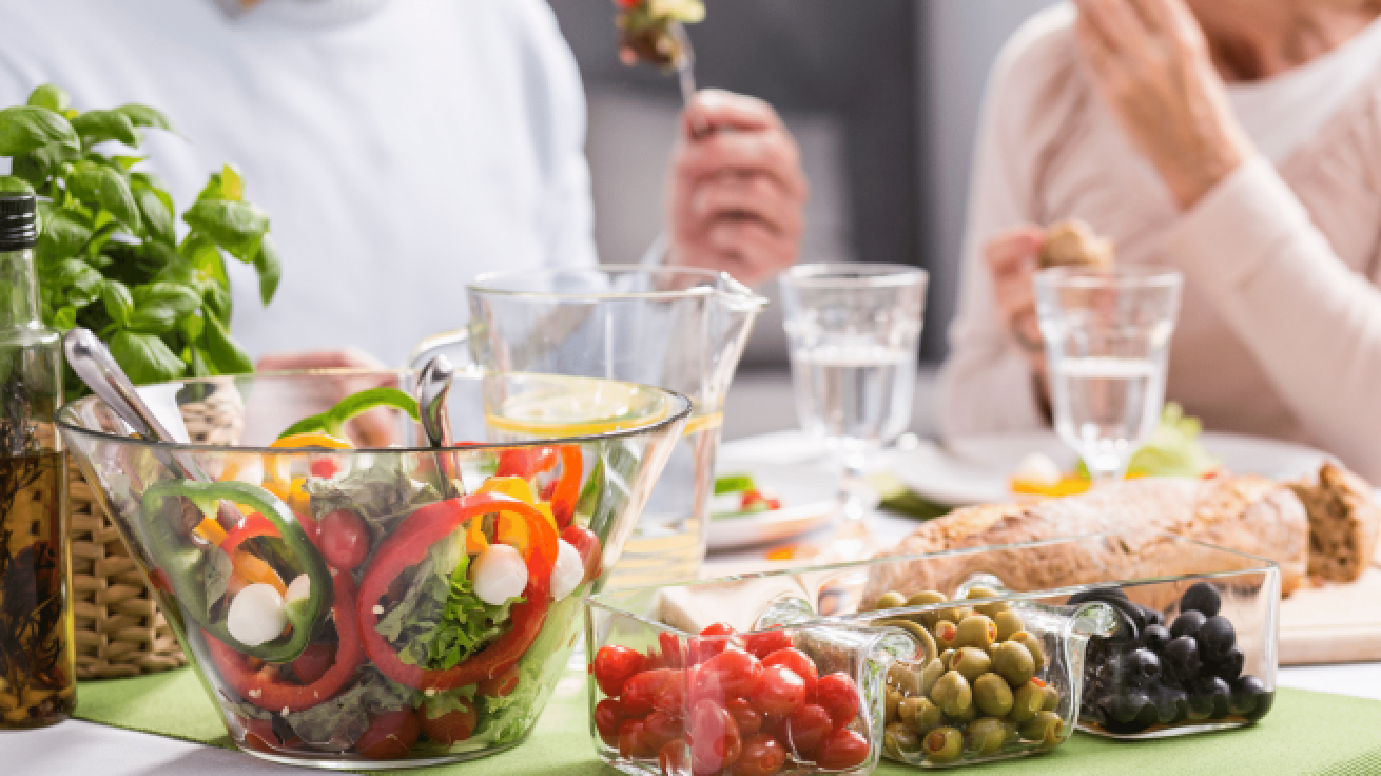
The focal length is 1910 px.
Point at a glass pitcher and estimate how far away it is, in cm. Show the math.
Location: (633, 351)
Endpoints: (532, 270), (709, 511)
Span in the image = sqrt((709 - 532)^2 + (511 - 270)^2) = 299 px
Actual span: about 14.2 cm
Depth = focal length * actual span / span in the image = 1910 * 14.2 / 299 = 90.7 cm
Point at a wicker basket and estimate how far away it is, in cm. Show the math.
Location: (117, 576)
Endpoints: (89, 677), (218, 391)
Span in the image = sqrt((218 - 89)^2 + (677 - 391)^2) = 314 px
Actual span: about 14.6 cm
Depth = focal length * actual span / span in the image = 1910 * 14.6 / 314 = 88.8 cm
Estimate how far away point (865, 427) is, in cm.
113.0
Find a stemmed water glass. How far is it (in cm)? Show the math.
Location: (852, 370)
Endpoints: (852, 557), (854, 264)
Span in the image = sqrt((854 - 852)^2 + (557 - 264)^2) = 293 px
Actual span: about 17.3 cm
Depth = focal length * actual span / span in the image = 1910 * 17.3 / 293 = 112.8 cm
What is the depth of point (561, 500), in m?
0.769
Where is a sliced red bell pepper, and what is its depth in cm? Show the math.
Location: (416, 551)
Endpoints: (370, 658), (545, 517)
Span in the image = sqrt((545 - 370)^2 + (658 - 517)^2) = 225 px
Actual span: about 8.7 cm
Depth = focal length * actual span / span in the image = 1910 * 8.7 / 225 = 73.9 cm
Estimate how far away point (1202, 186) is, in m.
1.697
